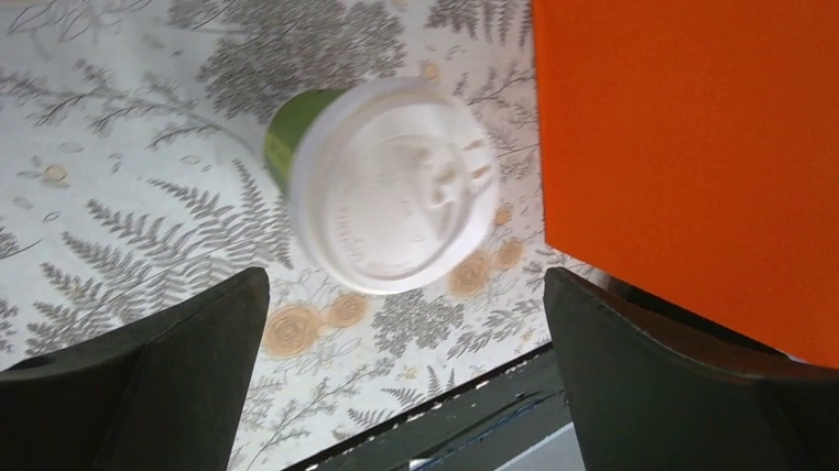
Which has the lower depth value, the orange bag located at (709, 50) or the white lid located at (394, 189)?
The white lid.
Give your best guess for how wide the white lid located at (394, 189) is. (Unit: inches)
3.3 inches.
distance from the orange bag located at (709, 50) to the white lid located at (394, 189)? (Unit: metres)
0.186 metres.
